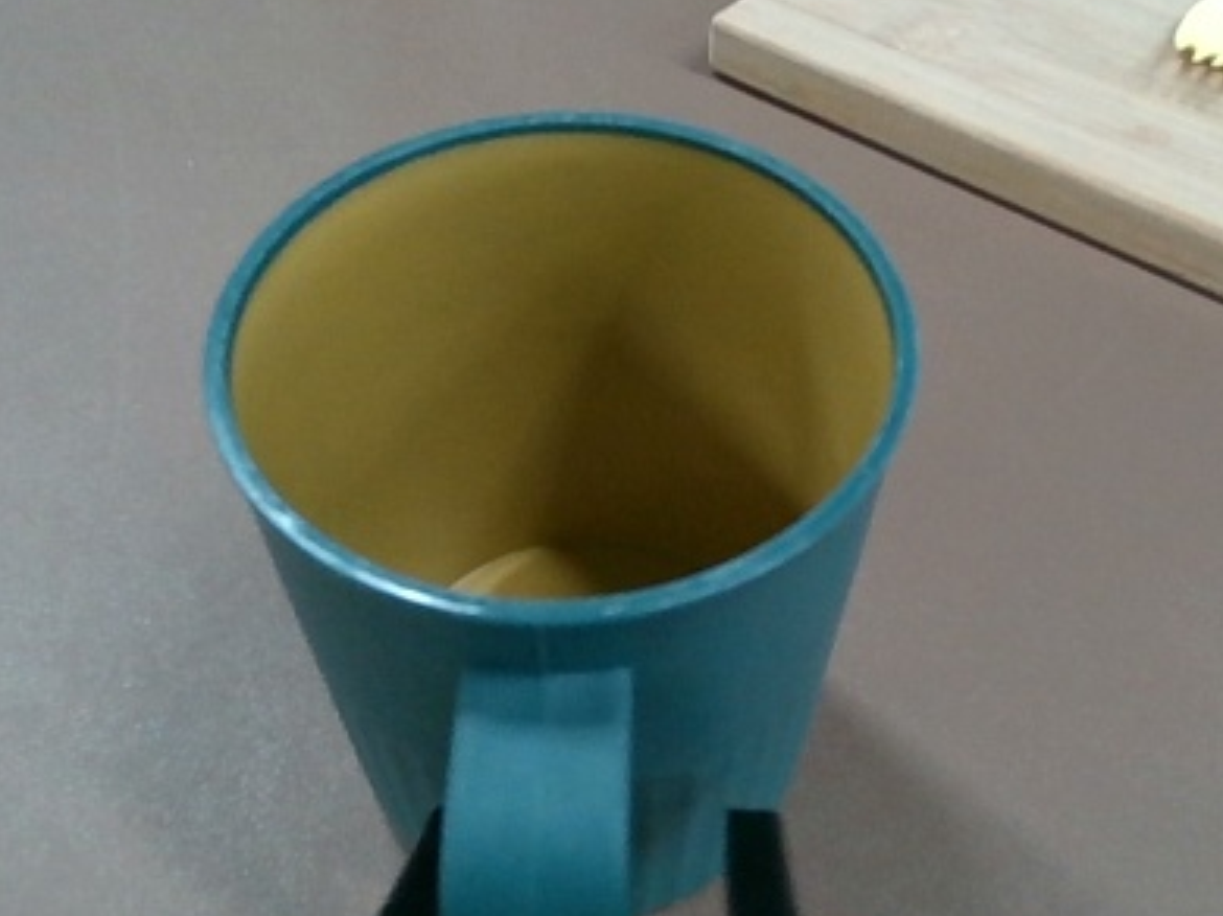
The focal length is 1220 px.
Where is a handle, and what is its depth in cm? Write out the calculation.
Position in the image: (537, 892)
Edge pixels: (437, 881), (628, 881)
Size in the image = 628 − 437 = 191 px
Actual size ≈ 1.8 cm
Distance from the camera = focal length × actual size / size in the image = 1220 × 1.8 / 191 = 11.5 cm
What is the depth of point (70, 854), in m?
0.20
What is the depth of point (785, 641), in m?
0.14
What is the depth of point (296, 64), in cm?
35.0
